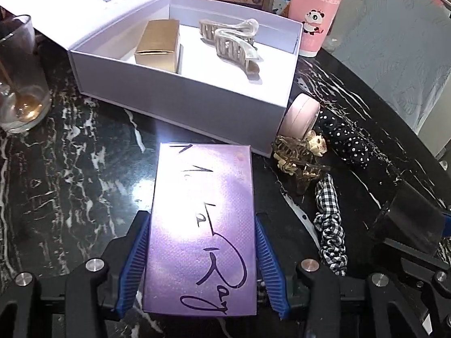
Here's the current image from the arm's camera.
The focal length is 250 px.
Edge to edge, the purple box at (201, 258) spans 4.7 cm.
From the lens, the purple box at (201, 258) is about 10.1 cm away.
